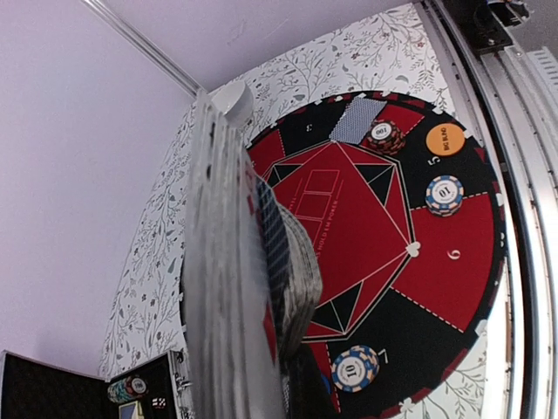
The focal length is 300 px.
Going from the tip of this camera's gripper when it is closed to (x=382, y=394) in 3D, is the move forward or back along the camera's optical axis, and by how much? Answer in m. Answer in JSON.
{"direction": "back", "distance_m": 0.034}

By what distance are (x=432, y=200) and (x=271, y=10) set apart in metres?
0.621

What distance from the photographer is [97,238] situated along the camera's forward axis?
23.66 inches

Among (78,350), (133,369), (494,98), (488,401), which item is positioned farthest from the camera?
(78,350)

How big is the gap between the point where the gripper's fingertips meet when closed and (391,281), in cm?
21.9

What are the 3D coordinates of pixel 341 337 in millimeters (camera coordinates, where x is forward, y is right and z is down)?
(280, 66, 135)

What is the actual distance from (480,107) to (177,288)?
1.763 feet

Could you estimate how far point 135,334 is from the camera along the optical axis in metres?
0.493

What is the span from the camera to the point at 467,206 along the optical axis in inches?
10.28

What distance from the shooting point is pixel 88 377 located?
1.296 ft

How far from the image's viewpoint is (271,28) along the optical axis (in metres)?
0.678

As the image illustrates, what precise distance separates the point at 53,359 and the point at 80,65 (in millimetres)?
705

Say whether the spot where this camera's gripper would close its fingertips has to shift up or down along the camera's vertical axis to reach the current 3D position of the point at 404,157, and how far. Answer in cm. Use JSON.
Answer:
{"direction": "up", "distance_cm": 11.0}

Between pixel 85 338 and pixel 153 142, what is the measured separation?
537 mm

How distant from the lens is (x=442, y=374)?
0.669ft

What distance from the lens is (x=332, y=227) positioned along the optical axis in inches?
13.90

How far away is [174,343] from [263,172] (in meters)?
0.313

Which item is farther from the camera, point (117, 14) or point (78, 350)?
point (117, 14)

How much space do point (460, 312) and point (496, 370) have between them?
6.6 cm

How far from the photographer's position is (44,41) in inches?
19.95

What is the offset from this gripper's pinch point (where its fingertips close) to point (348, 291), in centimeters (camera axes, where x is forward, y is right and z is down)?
(20.8, 7.6, 3.9)

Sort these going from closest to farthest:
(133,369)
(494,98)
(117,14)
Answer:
(494,98), (133,369), (117,14)

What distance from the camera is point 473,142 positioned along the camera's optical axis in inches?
11.15

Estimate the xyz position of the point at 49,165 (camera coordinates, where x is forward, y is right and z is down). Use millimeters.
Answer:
(524, -506, -90)

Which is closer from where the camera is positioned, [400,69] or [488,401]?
[488,401]

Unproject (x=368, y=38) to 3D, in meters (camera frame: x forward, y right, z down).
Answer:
(0.502, 0.179, -0.327)

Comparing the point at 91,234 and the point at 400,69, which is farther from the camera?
the point at 91,234
